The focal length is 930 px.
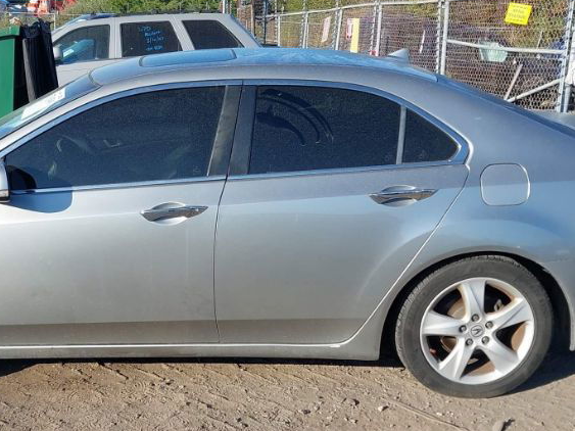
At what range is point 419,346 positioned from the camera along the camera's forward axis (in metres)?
4.41

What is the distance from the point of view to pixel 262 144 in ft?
14.3

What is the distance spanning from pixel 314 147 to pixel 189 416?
4.48ft

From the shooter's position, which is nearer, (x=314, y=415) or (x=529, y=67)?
(x=314, y=415)

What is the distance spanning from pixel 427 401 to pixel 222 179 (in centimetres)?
143

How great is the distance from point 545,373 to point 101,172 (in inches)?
96.5

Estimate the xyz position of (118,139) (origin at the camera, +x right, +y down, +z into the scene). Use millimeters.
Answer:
(-788, -357, 4328)

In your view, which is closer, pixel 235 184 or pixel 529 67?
pixel 235 184

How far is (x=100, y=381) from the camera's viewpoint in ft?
15.0

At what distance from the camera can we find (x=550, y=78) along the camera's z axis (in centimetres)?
1260

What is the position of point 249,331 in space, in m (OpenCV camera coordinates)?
(-0.18, 0.54, 4.36)

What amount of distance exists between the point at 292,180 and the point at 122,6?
3022 centimetres

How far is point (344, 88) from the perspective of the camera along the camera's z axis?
4448 mm

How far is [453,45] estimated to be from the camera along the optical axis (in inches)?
559

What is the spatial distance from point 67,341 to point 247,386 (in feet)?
2.97

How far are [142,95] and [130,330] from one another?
43.7 inches

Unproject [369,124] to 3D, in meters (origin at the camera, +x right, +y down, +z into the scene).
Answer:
(0.38, -0.42, 4.43)

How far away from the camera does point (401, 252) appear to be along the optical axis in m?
4.29

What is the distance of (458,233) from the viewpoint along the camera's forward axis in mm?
4296

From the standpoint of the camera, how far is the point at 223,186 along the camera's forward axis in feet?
13.9

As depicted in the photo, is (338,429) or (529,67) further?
(529,67)
